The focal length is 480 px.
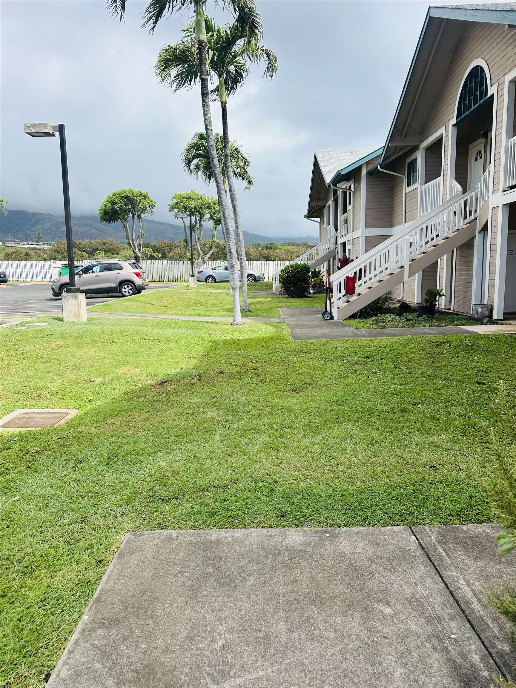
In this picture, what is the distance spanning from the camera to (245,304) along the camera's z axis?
16.8 meters

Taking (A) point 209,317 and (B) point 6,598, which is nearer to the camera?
(B) point 6,598

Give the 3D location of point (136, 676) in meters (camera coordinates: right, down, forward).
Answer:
(-0.47, 1.29, 1.85)

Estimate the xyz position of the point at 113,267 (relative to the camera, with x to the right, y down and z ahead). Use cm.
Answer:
(-707, -374, 2338)

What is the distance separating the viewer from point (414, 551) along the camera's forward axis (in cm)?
263

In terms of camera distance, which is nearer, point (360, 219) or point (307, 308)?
point (307, 308)

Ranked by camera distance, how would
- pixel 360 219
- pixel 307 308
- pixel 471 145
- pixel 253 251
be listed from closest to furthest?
pixel 471 145 → pixel 307 308 → pixel 360 219 → pixel 253 251

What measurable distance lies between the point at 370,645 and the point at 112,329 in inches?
355

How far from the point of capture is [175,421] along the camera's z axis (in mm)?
5016

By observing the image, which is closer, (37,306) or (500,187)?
(500,187)

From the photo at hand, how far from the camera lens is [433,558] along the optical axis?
2.55 meters

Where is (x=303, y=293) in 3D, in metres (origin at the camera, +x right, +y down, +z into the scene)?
(2.13, -2.36, 22.50)

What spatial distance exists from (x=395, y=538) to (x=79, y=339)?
7.76 meters

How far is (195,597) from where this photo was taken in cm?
229

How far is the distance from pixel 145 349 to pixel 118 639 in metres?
6.83

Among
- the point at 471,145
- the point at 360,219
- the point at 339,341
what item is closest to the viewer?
the point at 339,341

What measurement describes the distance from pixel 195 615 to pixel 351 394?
12.7ft

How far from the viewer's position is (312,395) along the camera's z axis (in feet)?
19.0

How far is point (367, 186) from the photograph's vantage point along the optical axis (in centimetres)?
1892

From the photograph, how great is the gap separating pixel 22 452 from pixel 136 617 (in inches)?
102

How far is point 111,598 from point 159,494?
1.12 meters

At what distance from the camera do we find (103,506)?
327 centimetres

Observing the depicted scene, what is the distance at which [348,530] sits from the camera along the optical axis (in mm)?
2881
